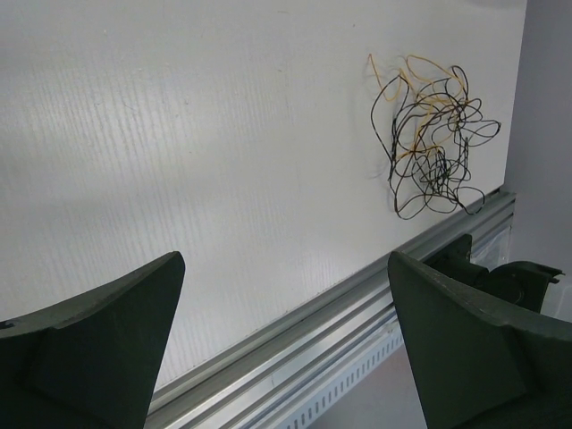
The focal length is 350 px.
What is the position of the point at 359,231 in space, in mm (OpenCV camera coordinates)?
(96, 10, 401)

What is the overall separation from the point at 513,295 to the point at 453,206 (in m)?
0.16

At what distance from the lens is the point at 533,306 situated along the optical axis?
40.9 centimetres

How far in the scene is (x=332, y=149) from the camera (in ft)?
1.12

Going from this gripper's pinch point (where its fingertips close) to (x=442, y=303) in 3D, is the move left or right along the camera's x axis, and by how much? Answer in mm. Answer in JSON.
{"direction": "right", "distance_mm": 48}

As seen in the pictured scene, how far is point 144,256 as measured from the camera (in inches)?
9.86

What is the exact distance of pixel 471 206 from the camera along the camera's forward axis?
594 millimetres

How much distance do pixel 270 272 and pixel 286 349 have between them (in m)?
0.10

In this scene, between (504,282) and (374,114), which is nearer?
(374,114)

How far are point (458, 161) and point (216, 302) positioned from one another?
421 mm

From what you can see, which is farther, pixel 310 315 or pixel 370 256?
pixel 370 256

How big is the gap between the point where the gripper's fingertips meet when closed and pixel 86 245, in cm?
14.0

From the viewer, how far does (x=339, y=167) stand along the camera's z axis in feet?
1.16

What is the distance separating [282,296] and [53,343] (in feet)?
0.94

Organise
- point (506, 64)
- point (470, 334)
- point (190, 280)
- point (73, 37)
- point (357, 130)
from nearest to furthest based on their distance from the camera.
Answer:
point (470, 334) → point (73, 37) → point (190, 280) → point (357, 130) → point (506, 64)

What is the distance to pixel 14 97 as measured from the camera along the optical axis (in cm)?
18.7

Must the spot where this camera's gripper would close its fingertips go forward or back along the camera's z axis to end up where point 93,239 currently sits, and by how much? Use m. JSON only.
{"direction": "forward", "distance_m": 0.077}

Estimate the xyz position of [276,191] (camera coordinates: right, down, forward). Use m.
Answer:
(0.000, -0.028, 0.311)

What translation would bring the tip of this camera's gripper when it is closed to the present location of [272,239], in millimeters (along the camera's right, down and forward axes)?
(-2, -2, 172)

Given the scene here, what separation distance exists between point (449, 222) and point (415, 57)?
273 millimetres

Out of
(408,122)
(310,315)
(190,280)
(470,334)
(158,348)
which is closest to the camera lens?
(470,334)

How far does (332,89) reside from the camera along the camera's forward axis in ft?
1.06

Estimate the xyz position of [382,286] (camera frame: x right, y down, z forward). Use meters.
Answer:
(0.141, 0.083, 0.459)

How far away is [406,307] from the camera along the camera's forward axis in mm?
127

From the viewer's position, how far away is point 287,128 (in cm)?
30.3

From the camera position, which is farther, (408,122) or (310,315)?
(408,122)

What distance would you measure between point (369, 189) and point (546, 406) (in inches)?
13.66
